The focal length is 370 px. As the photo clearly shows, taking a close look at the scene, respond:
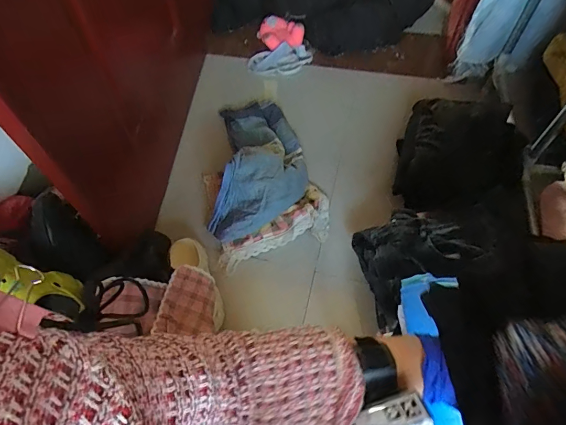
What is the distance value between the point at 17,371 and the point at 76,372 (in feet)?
0.093

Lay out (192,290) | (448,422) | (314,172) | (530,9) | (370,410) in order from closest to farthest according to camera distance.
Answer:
(370,410), (448,422), (192,290), (530,9), (314,172)

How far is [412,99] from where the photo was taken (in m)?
1.281

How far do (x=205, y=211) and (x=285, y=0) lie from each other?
76.2 cm

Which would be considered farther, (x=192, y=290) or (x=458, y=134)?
(x=458, y=134)

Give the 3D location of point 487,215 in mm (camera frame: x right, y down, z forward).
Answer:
(452, 6, 850)

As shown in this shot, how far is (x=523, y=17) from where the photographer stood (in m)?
1.032

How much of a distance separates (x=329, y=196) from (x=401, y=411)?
739 millimetres

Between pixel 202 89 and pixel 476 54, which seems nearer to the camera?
pixel 476 54

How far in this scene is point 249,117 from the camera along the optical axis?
1.171m

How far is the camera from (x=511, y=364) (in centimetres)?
27.5

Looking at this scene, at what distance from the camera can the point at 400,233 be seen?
2.748 feet

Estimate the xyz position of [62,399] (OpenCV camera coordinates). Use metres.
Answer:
(-0.106, 0.089, 0.175)

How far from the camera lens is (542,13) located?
1015mm

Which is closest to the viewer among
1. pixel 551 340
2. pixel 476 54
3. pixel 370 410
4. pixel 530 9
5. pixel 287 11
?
pixel 551 340

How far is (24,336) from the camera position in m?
0.183

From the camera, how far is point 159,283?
76.6 cm

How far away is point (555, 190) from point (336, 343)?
0.771m

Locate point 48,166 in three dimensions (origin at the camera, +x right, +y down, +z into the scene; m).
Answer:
(-0.455, -0.090, 0.703)

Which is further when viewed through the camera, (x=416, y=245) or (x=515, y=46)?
(x=515, y=46)

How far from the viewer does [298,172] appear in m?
1.008

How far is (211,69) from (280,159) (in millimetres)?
561

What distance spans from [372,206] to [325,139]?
0.470 meters
